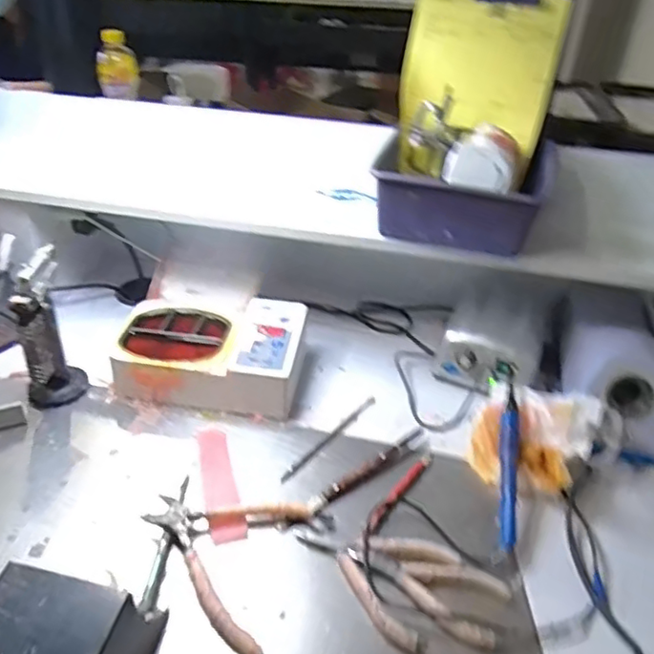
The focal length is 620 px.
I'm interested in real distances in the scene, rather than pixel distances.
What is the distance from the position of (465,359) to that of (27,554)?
17.48 inches

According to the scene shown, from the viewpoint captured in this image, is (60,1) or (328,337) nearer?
(328,337)

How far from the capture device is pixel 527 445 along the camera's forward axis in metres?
0.558

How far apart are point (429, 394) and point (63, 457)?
0.368 meters

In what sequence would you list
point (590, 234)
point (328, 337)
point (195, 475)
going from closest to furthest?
1. point (195, 475)
2. point (590, 234)
3. point (328, 337)

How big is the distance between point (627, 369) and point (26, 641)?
52.5 cm

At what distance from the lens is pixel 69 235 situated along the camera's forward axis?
78.4cm

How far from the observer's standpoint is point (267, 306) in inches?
26.18

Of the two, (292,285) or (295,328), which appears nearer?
(295,328)

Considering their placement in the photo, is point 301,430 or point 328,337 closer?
point 301,430

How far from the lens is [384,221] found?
584 millimetres

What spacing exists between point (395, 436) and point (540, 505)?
143 mm

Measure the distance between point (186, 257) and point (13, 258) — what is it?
19.8 cm

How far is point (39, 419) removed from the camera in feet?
1.978

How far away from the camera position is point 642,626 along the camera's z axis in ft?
1.511

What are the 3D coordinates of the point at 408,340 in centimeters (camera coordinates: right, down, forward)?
(9.6, 1.6, 73.8)

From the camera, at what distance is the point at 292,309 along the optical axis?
0.666 metres

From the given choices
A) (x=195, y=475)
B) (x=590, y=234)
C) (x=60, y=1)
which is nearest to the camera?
(x=195, y=475)

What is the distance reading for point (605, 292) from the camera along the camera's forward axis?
2.354ft

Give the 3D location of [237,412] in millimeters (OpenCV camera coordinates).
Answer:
(-91, 87, 622)

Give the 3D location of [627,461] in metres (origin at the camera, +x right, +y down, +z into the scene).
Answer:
(0.284, 0.127, 0.596)

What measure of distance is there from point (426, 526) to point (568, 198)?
37.0cm

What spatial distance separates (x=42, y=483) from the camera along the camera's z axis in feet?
1.766
